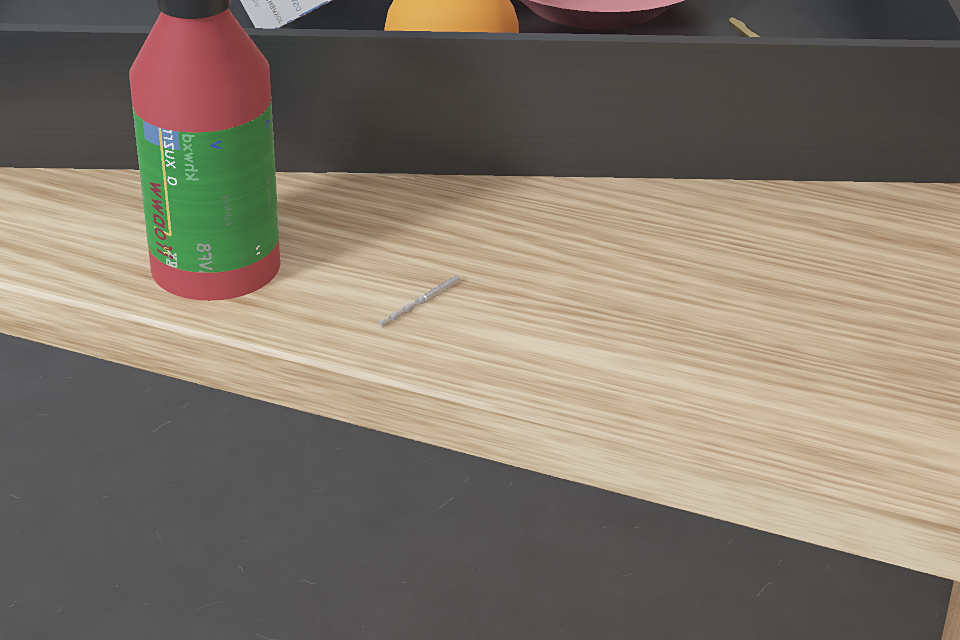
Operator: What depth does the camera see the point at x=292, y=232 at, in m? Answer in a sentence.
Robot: From the viewpoint of this photo, the point at x=292, y=232 is 0.79 m away.
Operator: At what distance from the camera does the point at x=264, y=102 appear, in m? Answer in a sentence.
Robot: The point at x=264, y=102 appears at a camera distance of 0.71 m.
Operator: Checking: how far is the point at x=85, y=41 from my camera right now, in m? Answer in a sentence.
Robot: The distance between the lens and the point at x=85, y=41 is 0.80 m.
